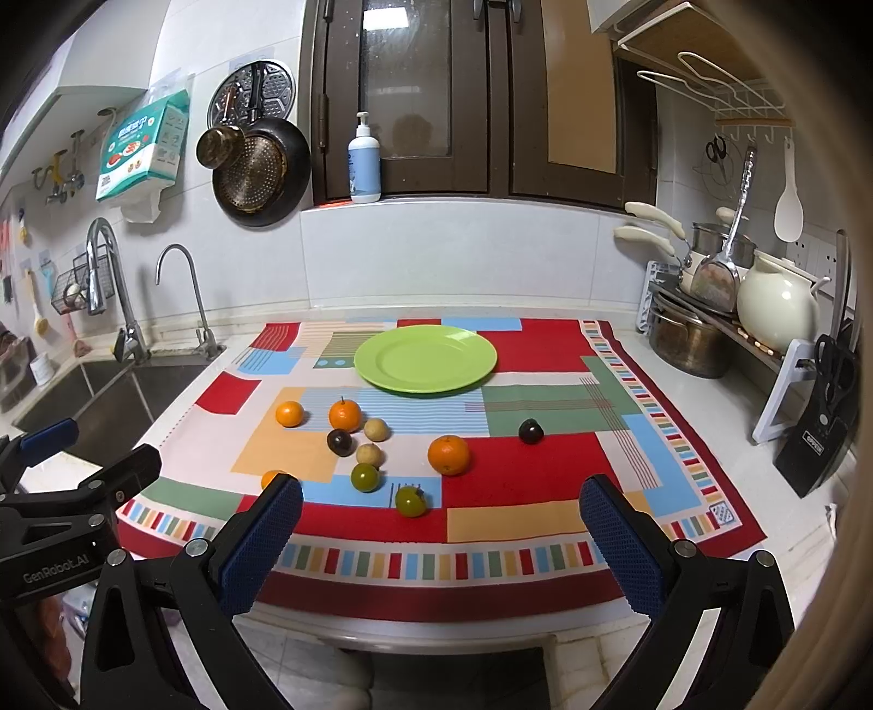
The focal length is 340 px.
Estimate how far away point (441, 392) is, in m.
0.458
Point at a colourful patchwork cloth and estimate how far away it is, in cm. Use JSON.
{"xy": [501, 543], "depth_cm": 25.6}
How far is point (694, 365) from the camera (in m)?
0.487
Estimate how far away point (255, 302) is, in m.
0.641
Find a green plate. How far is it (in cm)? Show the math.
Location: (413, 358)
Edge pixels: (354, 359), (496, 359)
Span in pixels = 496 - 354 = 142 px
True span ≈ 21.6 cm
Depth = focal length × true span / span in pixels = 340 × 21.6 / 142 = 51.7 cm
